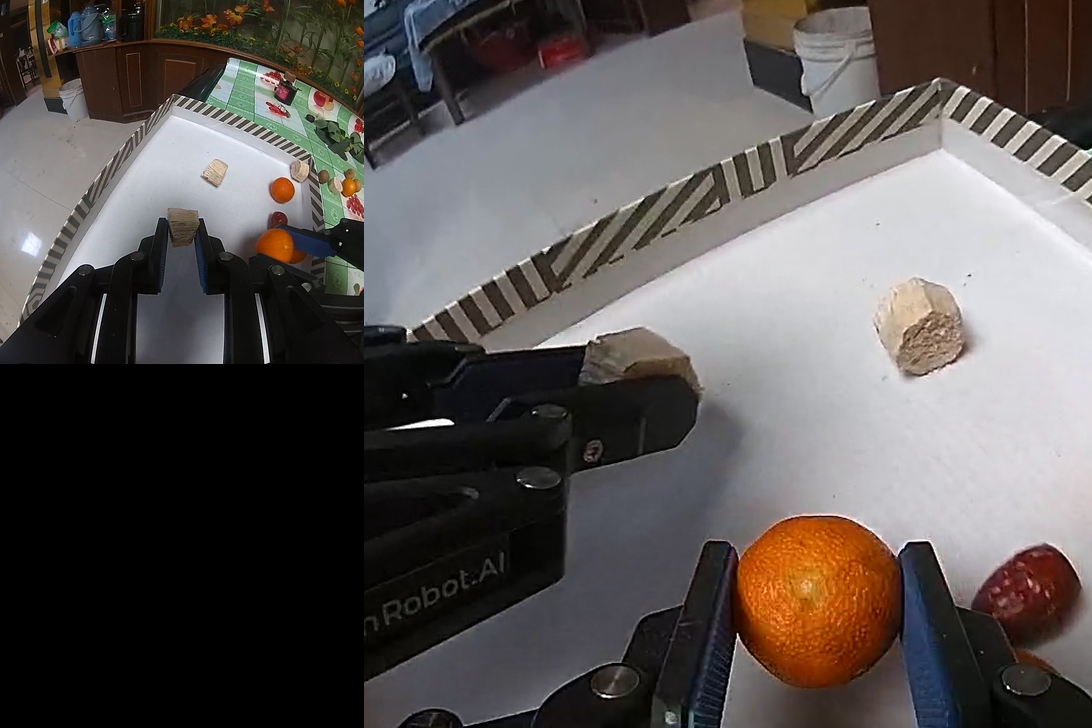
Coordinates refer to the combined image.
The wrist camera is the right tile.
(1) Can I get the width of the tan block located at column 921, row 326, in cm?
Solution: Around 2.5 cm across.
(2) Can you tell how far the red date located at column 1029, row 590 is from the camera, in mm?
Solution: That's 134 mm.
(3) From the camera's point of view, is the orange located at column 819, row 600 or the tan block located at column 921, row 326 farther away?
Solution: The tan block is further away.
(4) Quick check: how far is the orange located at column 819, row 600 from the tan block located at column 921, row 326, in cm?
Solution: Somewhere around 9.9 cm.
